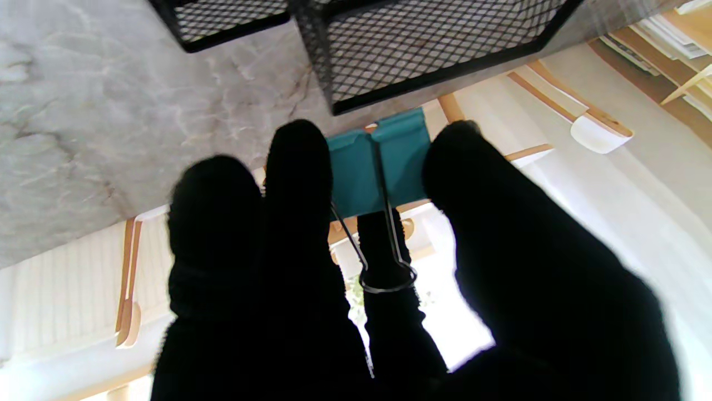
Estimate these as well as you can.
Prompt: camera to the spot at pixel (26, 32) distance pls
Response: 0.141 m

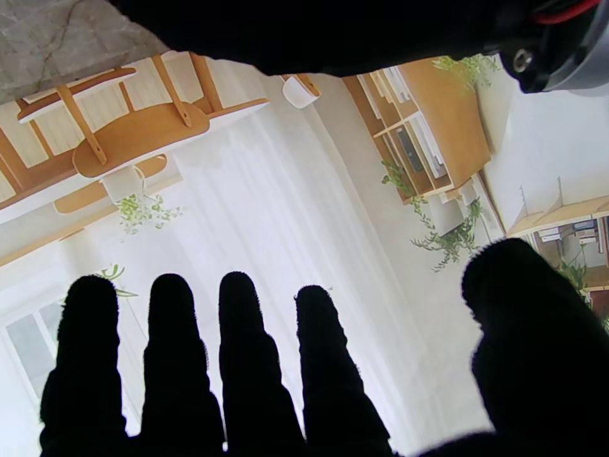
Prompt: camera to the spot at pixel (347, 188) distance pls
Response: 0.517 m

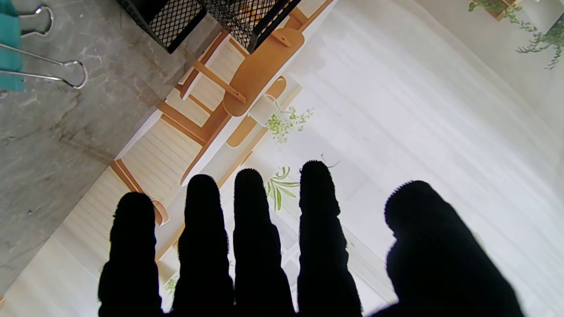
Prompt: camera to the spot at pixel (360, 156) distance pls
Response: 0.427 m

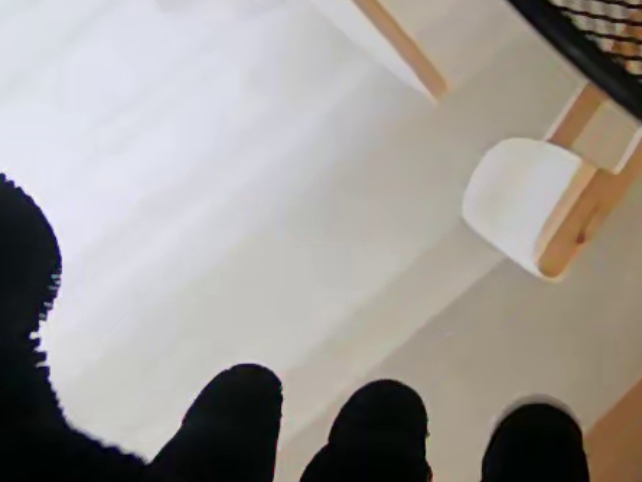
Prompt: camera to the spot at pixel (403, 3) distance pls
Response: 0.325 m

